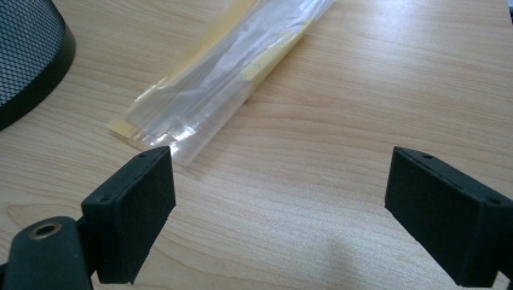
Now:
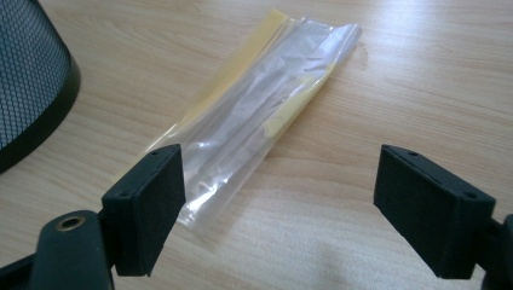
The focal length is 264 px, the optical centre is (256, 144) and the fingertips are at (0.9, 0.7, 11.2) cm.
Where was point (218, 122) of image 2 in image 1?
[203, 75]
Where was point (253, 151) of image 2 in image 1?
[231, 93]
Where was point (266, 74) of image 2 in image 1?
[249, 33]
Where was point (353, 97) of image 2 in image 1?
[329, 50]
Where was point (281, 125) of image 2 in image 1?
[258, 71]
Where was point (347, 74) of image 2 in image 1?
[325, 31]
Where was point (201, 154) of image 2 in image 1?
[186, 101]
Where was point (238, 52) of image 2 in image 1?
[223, 16]
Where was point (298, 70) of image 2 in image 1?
[278, 28]
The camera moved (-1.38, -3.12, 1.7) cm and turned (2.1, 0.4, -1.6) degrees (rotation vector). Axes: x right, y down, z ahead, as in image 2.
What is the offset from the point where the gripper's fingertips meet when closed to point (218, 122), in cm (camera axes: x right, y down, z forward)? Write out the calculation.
Match in image 1: (203, 75)
Lens distortion: small
Without the rotation = (203, 75) rotated by (-2.1, -0.4, 1.6) degrees = (203, 84)
Shift in y = 84 - 122 = -38 px
Pixels from centre = 84 - 144 = -60 px
Depth = (focal length · move down - pixels from centre · move ahead) / shift = (264 · (-3.12) - (-60) · 1.7) / (-38) = (-823.68 - (-102)) / (-38) = -721.68 / (-38) = 19.0 cm
Right of the camera = (x - centre x) · depth / focal length = (218 - 256) · 19.0 / 264 = -2.7 cm
Down from the camera = (y - centre y) · depth / focal length = (122 - 144) · 19.0 / 264 = -1.6 cm
Offset = (right, down, depth) - fingertips = (-2.7, -1.6, 19.0) - (0.9, 0.7, 11.2) = (-3.6, -2.3, 7.8) cm
If I closed now, would that point be between the fingertips? no
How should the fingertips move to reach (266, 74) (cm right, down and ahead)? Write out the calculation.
Match in image 1: (249, 33)
Lens distortion: small
Without the rotation = (249, 33) rotated by (-2.1, -0.4, 1.6) degrees = (250, 44)
Shift in y = 44 - 74 = -30 px
Pixels from centre = 44 - 144 = -100 px
Depth = (focal length · move down - pixels from centre · move ahead) / shift = (264 · (-3.12) - (-100) · 1.7) / (-30) = (-823.68 - (-170)) / (-30) = -653.68 / (-30) = 21.8 cm
Right of the camera = (x - centre x) · depth / focal length = (266 - 256) · 21.8 / 264 = 0.8 cm
Down from the camera = (y - centre y) · depth / focal length = (74 - 144) · 21.8 / 264 = -5.8 cm
Offset = (right, down, depth) - fingertips = (0.8, -5.8, 21.8) - (0.9, 0.7, 11.2) = (-0.1, -6.5, 10.6) cm
If I closed now, would that point be between the fingertips? no
